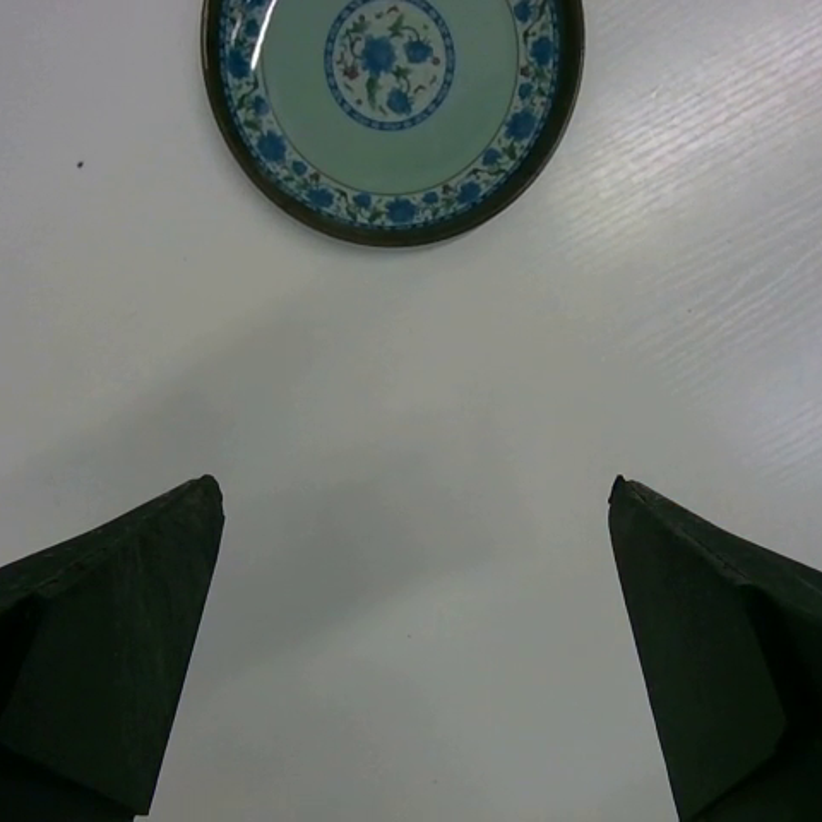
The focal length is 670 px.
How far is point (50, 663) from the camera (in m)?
0.085
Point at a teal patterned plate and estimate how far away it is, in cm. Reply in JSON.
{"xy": [393, 120], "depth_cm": 27.9}
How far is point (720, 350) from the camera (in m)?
0.296
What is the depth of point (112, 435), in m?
0.318
